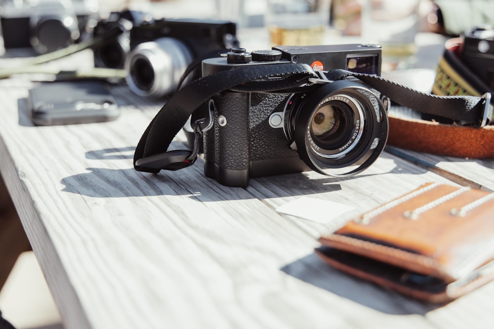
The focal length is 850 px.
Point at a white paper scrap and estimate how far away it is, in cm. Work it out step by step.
Position in the image: (313, 209)
Edge pixels: (276, 208), (351, 209)
Size in the image = √((351 − 276)² + (209 − 208)²) = 75 px
Physical size ≈ 4.6 cm
Distance = focal length × physical size ÷ size in the image = 850 × 4.6 ÷ 75 = 52.1 cm
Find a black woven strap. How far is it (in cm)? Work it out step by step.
Position in the image: (282, 82)
Edge pixels: (158, 112), (484, 99)
Size in the image = √((484 − 158)² + (112 − 99)²) = 326 px
Physical size ≈ 21.2 cm
Distance = focal length × physical size ÷ size in the image = 850 × 21.2 ÷ 326 = 55.3 cm
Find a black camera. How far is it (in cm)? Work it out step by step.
Position in the image: (296, 117)
Edge pixels: (204, 139), (379, 97)
Size in the image = √((379 − 204)² + (139 − 97)²) = 180 px
Physical size ≈ 11.7 cm
Distance = focal length × physical size ÷ size in the image = 850 × 11.7 ÷ 180 = 55.2 cm
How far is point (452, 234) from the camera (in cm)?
42.7
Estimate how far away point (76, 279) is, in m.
0.436
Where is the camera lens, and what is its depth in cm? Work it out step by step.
Position in the image: (337, 127)
Edge pixels: (284, 120), (387, 134)
Size in the image = √((387 − 284)² + (134 − 120)²) = 104 px
Physical size ≈ 6.7 cm
Distance = focal length × physical size ÷ size in the image = 850 × 6.7 ÷ 104 = 54.8 cm
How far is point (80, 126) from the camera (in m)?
0.685
